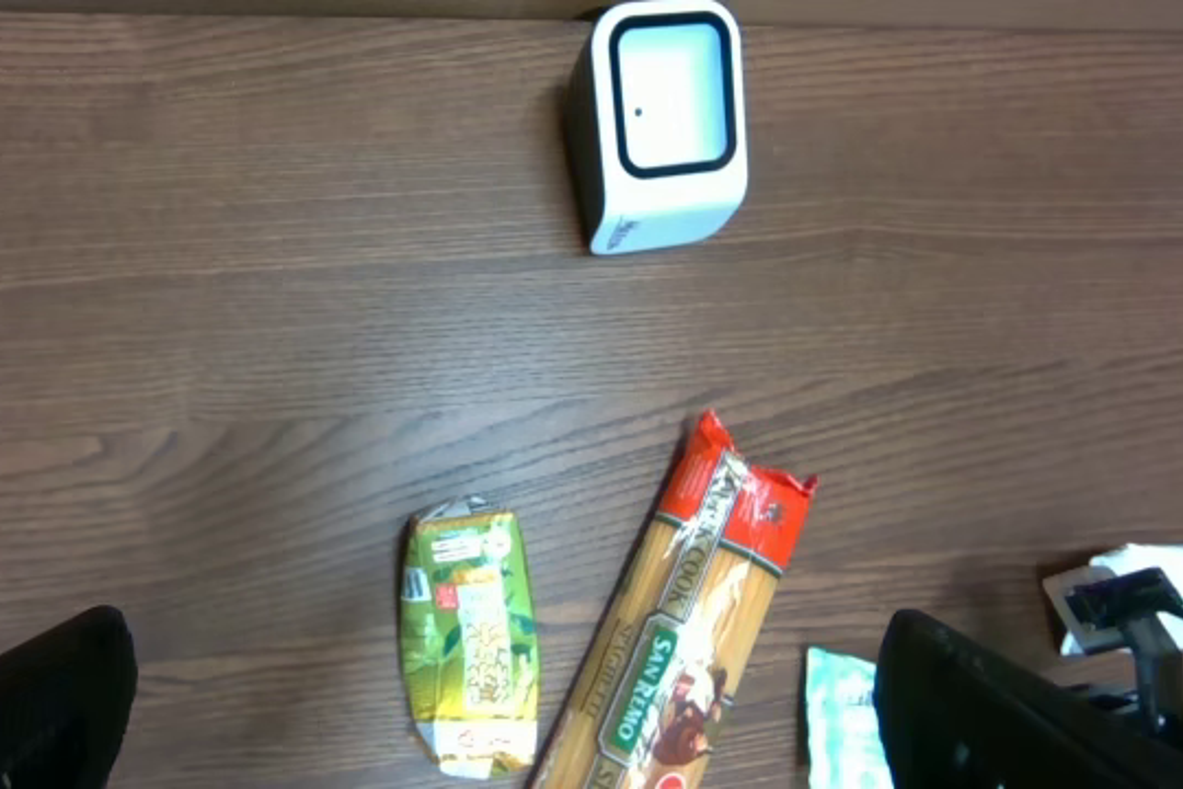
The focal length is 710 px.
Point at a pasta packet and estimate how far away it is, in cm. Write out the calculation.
Location: (647, 711)
Edges: (615, 596), (748, 655)
Size in pixels = √((748 - 615)² + (655 - 596)²) = 145 px
Actual size ≈ 7.8 cm
Distance from the camera = focal length · actual size / size in pixels = 710 · 7.8 / 145 = 38.2 cm
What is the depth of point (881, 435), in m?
0.469
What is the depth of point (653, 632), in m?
0.392
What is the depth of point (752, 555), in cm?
39.8
